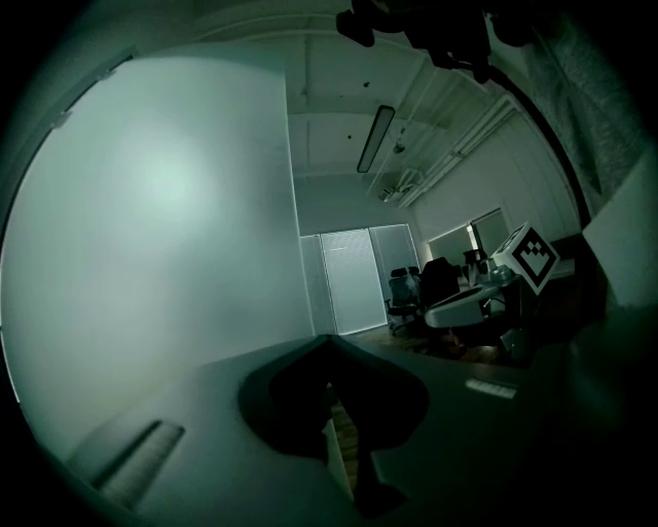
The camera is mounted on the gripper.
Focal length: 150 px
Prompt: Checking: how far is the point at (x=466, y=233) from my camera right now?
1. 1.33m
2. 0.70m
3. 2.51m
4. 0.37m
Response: 3. 2.51m

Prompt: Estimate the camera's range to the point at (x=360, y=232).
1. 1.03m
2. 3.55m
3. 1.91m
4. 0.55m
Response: 2. 3.55m

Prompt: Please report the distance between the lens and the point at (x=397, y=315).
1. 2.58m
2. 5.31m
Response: 1. 2.58m

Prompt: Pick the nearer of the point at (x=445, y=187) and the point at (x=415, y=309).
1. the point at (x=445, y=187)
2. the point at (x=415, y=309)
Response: 2. the point at (x=415, y=309)

